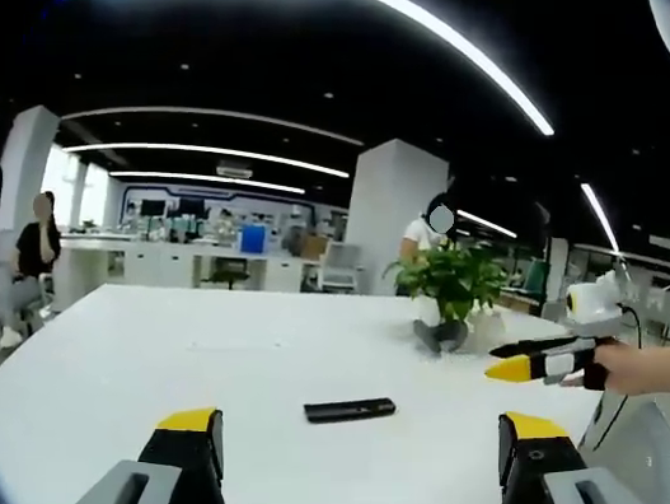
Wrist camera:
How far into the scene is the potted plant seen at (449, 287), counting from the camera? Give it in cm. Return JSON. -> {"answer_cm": 74.0}
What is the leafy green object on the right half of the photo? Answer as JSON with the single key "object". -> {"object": "plant"}
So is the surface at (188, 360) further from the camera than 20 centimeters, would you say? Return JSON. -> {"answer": true}
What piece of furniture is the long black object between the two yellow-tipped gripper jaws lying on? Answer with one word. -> Table
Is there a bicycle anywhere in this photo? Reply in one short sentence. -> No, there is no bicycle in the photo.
